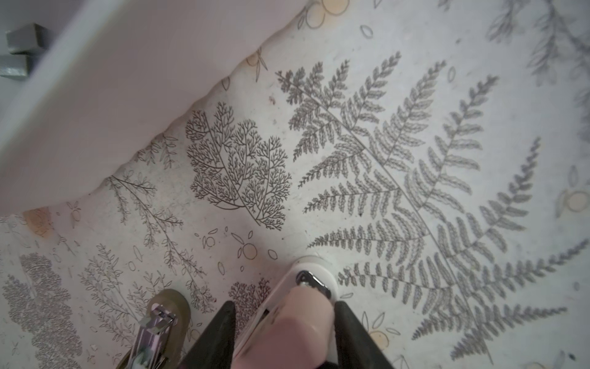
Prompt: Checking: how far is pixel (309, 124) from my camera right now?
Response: 10.1cm

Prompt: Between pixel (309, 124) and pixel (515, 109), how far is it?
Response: 8.2cm

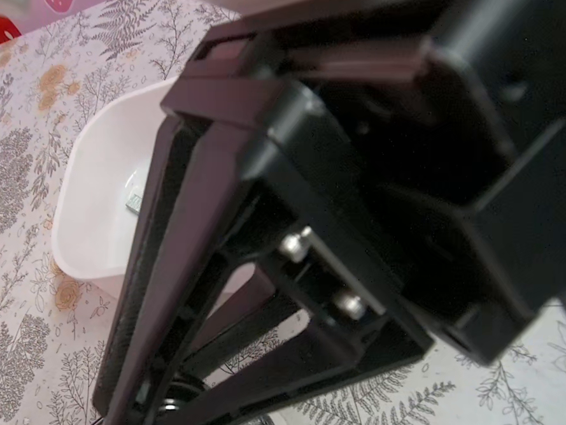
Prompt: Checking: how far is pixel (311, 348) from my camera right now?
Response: 10.8cm

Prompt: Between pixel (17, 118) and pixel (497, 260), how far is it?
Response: 58.5cm

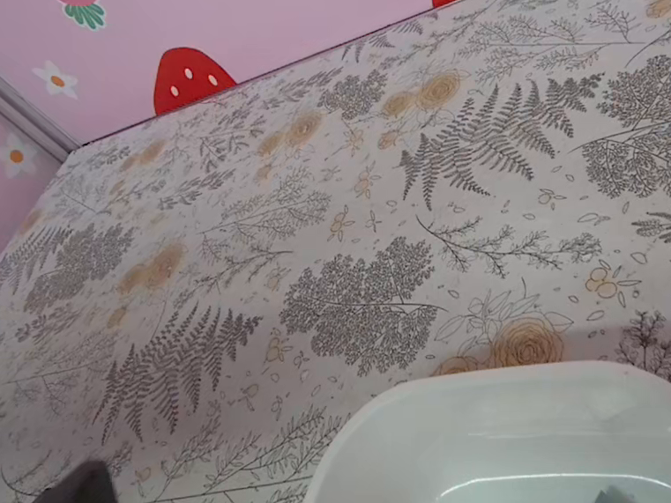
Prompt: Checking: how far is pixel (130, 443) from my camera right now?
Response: 45.8cm

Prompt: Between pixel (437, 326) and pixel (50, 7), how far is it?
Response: 65.4cm

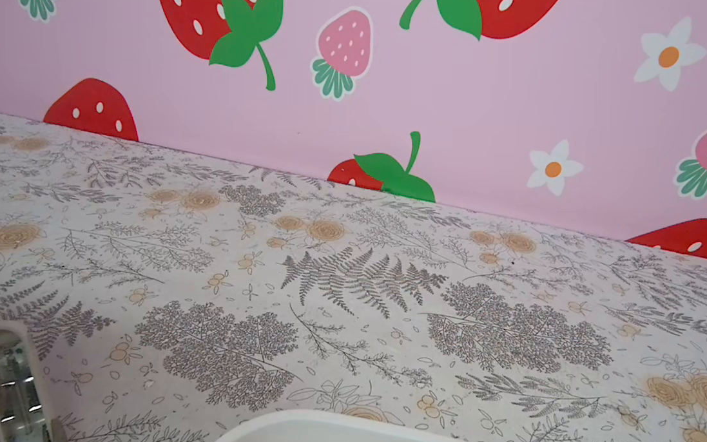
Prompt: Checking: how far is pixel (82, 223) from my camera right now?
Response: 43.5cm

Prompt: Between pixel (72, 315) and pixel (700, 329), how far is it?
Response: 53.5cm

